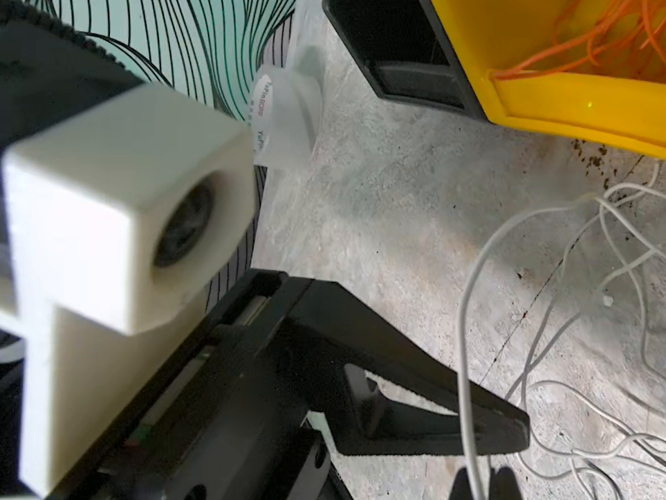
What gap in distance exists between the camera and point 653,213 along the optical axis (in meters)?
0.16

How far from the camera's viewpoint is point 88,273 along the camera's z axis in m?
0.09

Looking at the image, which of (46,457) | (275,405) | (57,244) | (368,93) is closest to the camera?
(57,244)

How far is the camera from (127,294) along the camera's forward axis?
89 mm

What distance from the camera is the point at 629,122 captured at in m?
0.14

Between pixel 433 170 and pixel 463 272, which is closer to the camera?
pixel 463 272

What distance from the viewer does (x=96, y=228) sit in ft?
0.27

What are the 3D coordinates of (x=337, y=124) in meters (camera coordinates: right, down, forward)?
(0.009, -0.111, 0.454)

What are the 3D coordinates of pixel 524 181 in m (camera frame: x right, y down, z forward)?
(0.101, -0.034, 0.231)

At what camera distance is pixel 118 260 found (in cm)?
8.5

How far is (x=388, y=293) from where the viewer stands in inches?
13.90

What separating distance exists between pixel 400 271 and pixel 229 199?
24.6 centimetres

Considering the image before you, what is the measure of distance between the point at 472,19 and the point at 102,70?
13.9cm

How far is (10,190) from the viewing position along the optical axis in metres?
0.08

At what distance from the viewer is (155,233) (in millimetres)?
85

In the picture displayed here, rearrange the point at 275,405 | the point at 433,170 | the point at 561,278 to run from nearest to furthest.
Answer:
the point at 275,405, the point at 561,278, the point at 433,170

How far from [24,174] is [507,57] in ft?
0.57

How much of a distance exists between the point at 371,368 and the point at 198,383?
1.77 inches

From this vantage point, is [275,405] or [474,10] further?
[474,10]

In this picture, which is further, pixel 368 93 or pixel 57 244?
pixel 368 93

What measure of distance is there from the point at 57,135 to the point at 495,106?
0.16 metres

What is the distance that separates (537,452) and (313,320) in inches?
5.66

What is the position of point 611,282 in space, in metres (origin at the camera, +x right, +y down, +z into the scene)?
(0.121, 0.014, 0.181)
